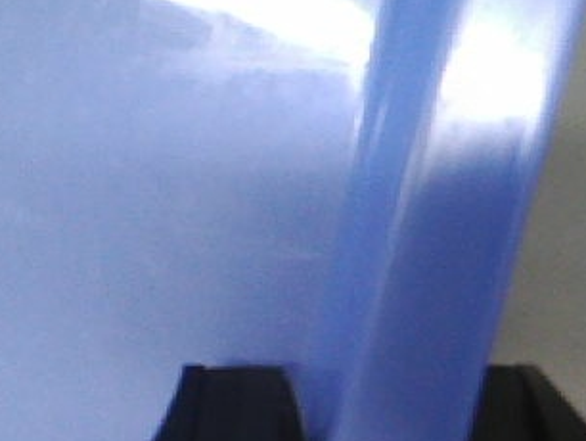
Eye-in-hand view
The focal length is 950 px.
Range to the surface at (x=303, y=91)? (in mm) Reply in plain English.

That's 146 mm.

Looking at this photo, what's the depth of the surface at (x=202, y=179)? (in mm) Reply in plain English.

Around 152 mm.

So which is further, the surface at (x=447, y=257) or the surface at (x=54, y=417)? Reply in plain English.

The surface at (x=54, y=417), by depth.

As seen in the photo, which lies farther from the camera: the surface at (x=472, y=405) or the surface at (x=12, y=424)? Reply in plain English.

The surface at (x=12, y=424) lies farther out.

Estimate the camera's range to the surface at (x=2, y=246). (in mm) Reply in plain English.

It's about 156 mm away.

